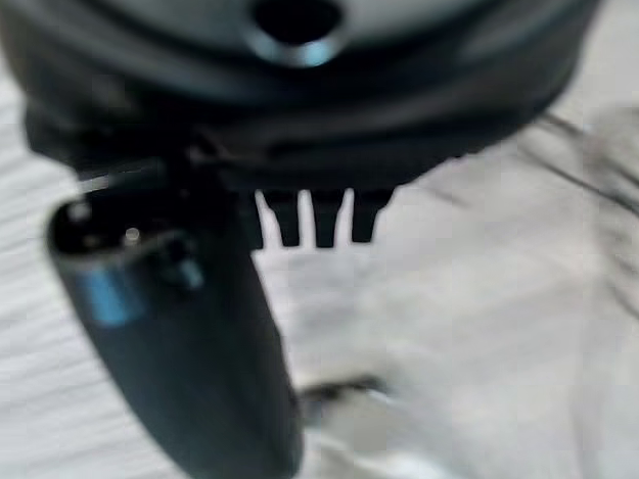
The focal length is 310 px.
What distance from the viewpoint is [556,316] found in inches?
20.36

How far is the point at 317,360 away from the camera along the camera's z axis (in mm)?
567

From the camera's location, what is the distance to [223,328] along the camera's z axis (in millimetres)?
61

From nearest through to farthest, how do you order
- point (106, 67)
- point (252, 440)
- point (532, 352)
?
point (106, 67)
point (252, 440)
point (532, 352)

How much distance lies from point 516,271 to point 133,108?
623 mm

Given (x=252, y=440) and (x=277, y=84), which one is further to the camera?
(x=252, y=440)

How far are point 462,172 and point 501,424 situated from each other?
442 mm

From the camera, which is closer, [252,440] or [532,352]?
[252,440]

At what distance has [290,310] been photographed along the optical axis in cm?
59.4

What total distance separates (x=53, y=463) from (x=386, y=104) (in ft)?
3.153

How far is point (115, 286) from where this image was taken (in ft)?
0.161

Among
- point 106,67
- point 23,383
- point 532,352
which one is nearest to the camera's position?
point 106,67

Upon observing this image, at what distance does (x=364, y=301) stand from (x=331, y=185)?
1.718 feet

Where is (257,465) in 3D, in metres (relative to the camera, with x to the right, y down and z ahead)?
(-0.016, 0.057, 0.076)

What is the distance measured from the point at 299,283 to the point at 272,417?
52.7 centimetres

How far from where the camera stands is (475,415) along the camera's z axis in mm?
507

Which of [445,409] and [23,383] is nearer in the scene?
[445,409]

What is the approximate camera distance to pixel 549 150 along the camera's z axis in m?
0.571

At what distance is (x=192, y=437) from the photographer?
0.065 meters

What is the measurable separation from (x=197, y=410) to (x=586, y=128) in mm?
758

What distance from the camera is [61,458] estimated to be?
2.075ft

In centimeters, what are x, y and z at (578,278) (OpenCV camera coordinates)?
(44.1, 6.7, 52.3)

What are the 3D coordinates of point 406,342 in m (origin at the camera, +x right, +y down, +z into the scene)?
(0.155, 0.185, 0.547)
